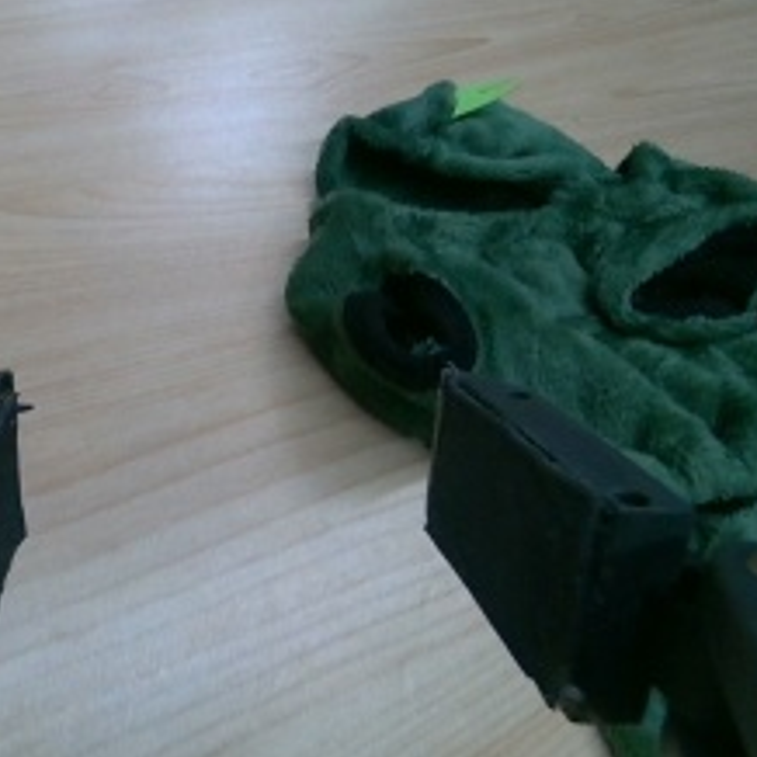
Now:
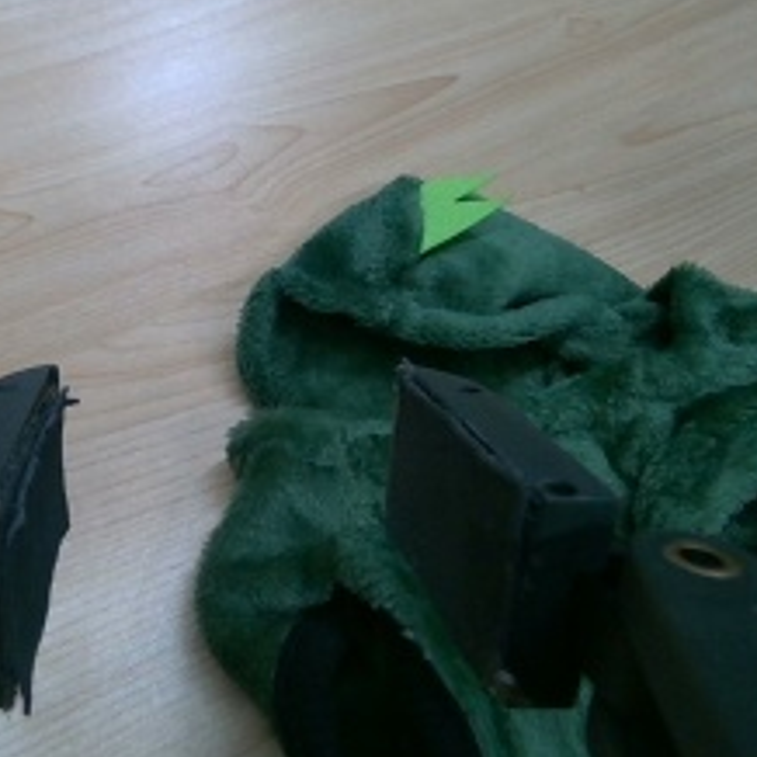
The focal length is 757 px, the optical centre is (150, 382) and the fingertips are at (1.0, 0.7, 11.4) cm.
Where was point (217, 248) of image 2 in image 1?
[300, 119]
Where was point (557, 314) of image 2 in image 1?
[547, 163]
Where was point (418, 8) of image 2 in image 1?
out of view
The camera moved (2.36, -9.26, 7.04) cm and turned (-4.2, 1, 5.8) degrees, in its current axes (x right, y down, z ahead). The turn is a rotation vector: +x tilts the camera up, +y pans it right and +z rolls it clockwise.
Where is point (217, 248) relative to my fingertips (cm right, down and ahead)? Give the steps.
In image 1: (300, 119)
Lens distortion: small
With the camera's turn undone = (300, 119) rotated by (4.2, -1, -5.8) degrees = (260, 42)
Shift in y = 42 - 248 = -206 px
Pixels from centre = 42 - 382 = -340 px
Depth = (focal length * move down - pixels from centre * move ahead) / shift = (757 * (-9.26) - (-340) * 7.04) / (-206) = (-7009.82 - (-2393.6)) / (-206) = -4616.22 / (-206) = 22.4 cm
Right of the camera = (x - centre x) * depth / focal length = (217 - 150) * 22.4 / 757 = 2.0 cm
Down from the camera = (y - centre y) * depth / focal length = (248 - 382) * 22.4 / 757 = -4.0 cm
From the fingertips = (right, down, depth) - fingertips = (2.0, -4.0, 22.4) - (1.0, 0.7, 11.4) = (1.0, -4.7, 11.0) cm
Is that point where the fingertips would close? no
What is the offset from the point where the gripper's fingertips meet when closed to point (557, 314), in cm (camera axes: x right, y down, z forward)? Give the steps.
In image 1: (547, 163)
Lens distortion: small
With the camera's turn undone = (547, 163) rotated by (4.2, -1, -5.8) degrees = (513, 64)
Shift in y = 64 - 314 = -250 px
Pixels from centre = 64 - 382 = -318 px
Depth = (focal length * move down - pixels from centre * move ahead) / shift = (757 * (-9.26) - (-318) * 7.04) / (-250) = (-7009.82 - (-2238.72)) / (-250) = -4771.1 / (-250) = 19.1 cm
Right of the camera = (x - centre x) * depth / focal length = (557 - 150) * 19.1 / 757 = 10.3 cm
Down from the camera = (y - centre y) * depth / focal length = (314 - 382) * 19.1 / 757 = -1.7 cm
From the fingertips = (right, down, depth) - fingertips = (10.3, -1.7, 19.1) - (1.0, 0.7, 11.4) = (9.3, -2.4, 7.7) cm
Is that point where the fingertips would close? no
